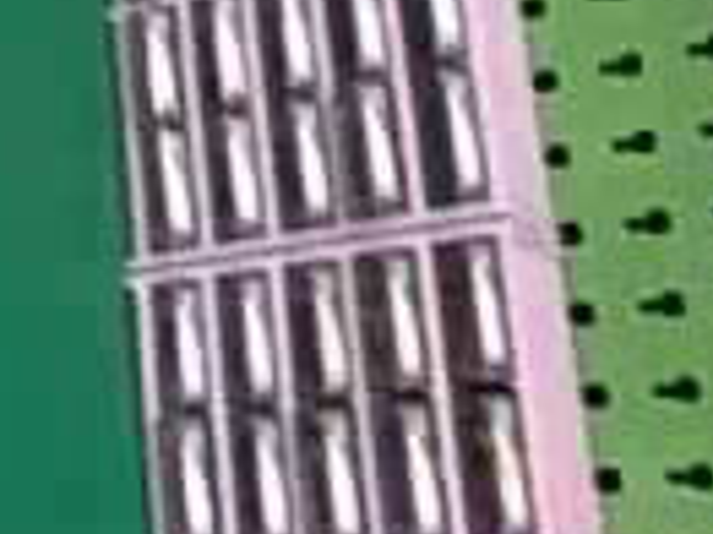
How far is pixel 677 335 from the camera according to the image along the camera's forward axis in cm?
75.6

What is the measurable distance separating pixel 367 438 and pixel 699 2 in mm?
344

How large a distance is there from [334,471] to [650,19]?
0.35 m

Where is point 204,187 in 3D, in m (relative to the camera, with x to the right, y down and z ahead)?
(-0.090, -0.046, 0.688)

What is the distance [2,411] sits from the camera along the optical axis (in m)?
0.56

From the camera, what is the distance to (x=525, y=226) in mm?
691

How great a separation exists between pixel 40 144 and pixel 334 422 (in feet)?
0.72

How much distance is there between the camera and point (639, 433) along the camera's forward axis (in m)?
0.76

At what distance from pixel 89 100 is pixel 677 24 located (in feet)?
1.19

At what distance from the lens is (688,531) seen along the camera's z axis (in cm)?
74.6

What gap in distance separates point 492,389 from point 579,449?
0.12m

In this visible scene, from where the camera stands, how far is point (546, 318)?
2.324 feet

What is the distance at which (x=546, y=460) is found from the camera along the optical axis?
643 mm

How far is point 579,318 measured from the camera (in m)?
0.78

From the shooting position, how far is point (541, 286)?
0.71 meters

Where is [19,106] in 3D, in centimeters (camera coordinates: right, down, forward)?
(-18.1, -8.6, 61.1)

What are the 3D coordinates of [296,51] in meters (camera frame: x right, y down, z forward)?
(-0.036, -0.123, 0.677)

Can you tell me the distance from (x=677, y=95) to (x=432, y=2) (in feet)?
0.62
